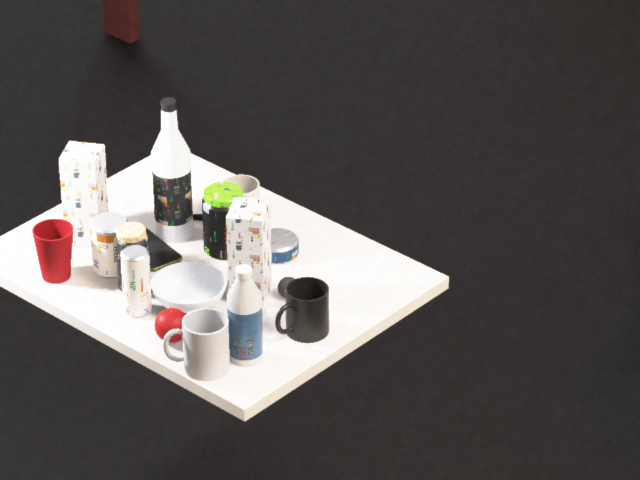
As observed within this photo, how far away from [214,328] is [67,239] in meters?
0.380

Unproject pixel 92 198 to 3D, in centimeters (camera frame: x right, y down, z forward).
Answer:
(-44.2, -8.1, 483.3)

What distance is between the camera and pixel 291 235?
191.79 inches

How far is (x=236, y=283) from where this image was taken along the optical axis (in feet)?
14.733

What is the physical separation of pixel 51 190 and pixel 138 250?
5.965ft

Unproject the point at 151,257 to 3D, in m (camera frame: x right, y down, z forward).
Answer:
(-0.329, 0.034, 4.858)

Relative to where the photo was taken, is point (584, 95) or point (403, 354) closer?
point (403, 354)

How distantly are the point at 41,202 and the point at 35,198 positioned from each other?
0.086ft

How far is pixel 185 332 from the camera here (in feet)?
14.733

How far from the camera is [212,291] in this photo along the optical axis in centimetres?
475.2

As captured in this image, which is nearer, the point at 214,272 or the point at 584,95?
the point at 214,272

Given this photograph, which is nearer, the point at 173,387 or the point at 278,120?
the point at 173,387

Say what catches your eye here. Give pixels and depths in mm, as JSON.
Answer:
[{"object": "can", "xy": [136, 281], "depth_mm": 4651}, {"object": "bowl", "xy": [188, 286], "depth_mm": 4773}]

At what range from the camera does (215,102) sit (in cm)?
680.5

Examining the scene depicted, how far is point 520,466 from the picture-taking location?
17.875 feet

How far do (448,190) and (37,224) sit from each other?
1856 mm

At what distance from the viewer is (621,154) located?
6558 millimetres

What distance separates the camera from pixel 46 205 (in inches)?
250.59
